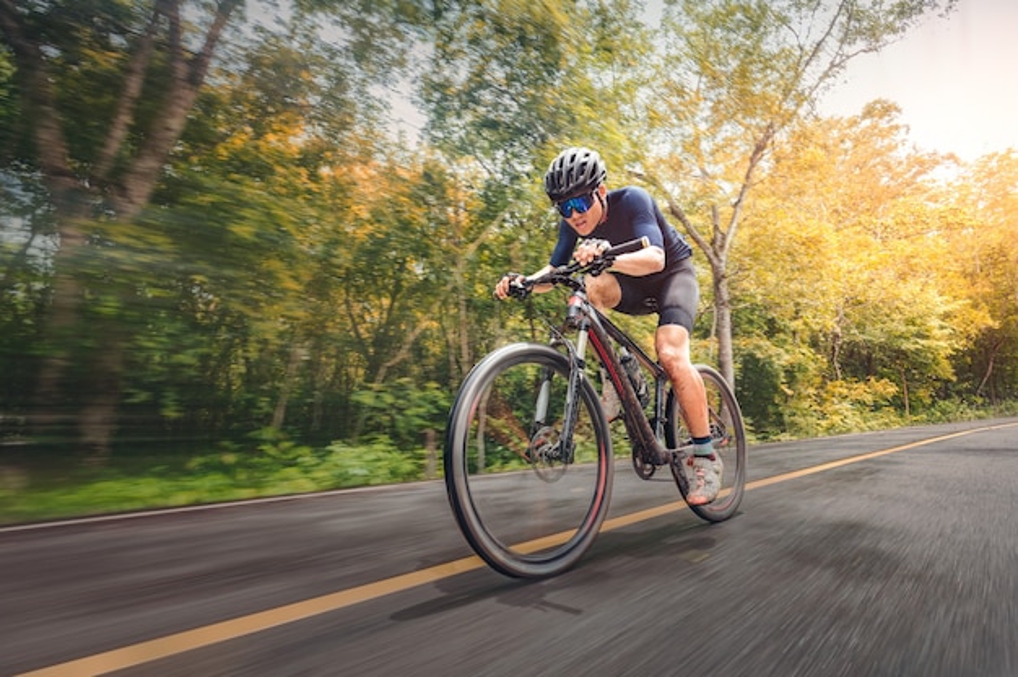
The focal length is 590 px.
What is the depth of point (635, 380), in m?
3.182
